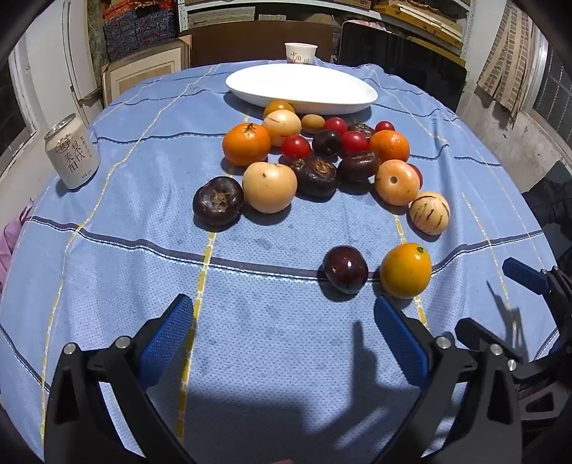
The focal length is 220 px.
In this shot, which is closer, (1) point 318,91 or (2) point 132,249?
(2) point 132,249

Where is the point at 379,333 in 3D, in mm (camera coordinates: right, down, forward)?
(64, 65, 124)

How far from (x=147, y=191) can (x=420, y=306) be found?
0.259 metres

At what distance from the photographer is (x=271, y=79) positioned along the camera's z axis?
0.357 metres

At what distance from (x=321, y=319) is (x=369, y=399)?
0.064 metres

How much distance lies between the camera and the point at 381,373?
0.354 ft

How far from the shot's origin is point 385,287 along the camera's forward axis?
13.0cm

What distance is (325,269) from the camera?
0.435 ft

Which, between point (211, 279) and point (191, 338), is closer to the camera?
point (191, 338)

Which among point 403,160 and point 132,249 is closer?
point 132,249

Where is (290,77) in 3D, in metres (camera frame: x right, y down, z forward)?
(0.017, -0.324, 0.367)

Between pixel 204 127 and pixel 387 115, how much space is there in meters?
0.303

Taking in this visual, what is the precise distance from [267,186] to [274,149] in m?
0.094

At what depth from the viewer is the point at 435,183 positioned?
216 millimetres

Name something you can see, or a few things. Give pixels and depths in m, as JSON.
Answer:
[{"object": "blue checked tablecloth", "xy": [107, 228], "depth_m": 0.158}]

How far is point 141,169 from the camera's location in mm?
203

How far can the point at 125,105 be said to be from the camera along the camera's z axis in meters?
0.319

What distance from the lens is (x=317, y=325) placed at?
12.7 cm
